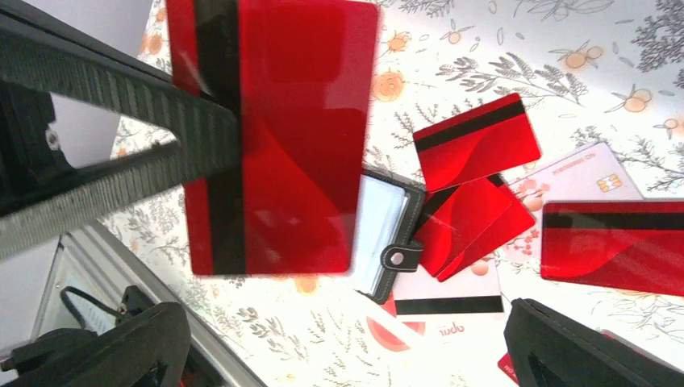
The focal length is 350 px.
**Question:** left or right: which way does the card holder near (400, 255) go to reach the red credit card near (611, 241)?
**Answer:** right

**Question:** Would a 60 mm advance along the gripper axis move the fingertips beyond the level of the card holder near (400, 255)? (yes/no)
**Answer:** no

